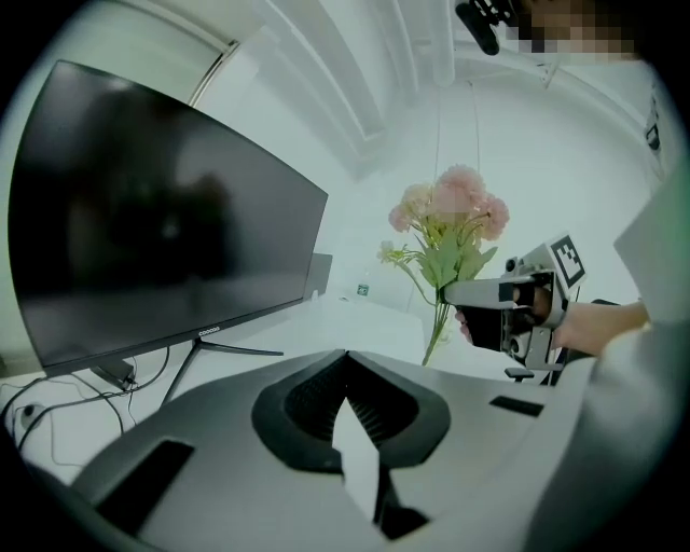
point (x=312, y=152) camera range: 614 millimeters.
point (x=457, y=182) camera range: 152 millimeters.
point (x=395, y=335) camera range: 656 millimeters.
